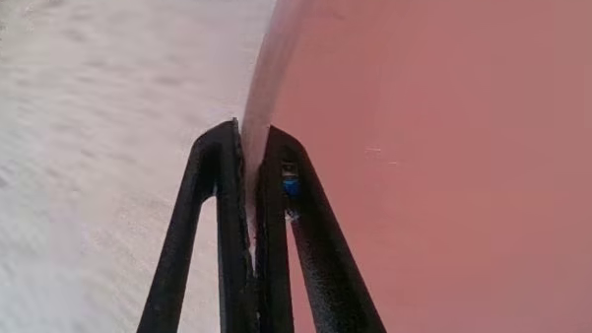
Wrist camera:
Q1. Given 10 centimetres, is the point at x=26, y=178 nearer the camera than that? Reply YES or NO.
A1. NO.

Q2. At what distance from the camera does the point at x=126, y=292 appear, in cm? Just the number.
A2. 22.5

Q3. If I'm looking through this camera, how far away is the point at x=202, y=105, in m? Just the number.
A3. 0.197

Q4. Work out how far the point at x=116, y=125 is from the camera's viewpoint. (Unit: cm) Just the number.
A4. 19.3

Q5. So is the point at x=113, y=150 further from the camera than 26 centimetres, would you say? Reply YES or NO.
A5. NO.

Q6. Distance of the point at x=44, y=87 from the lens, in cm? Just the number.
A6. 18.0

